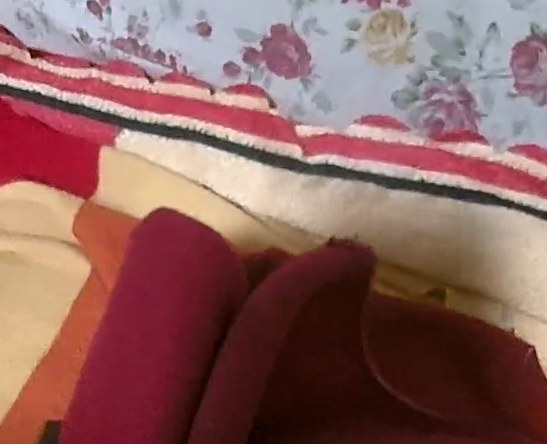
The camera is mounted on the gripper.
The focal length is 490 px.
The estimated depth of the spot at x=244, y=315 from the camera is 0.10 metres.
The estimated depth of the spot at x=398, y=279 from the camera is 0.20 metres.
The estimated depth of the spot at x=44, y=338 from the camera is 0.16 metres.
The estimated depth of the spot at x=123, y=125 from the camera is 0.23 metres.
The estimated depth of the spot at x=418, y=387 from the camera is 0.15 metres.
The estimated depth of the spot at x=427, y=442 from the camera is 0.13 metres.
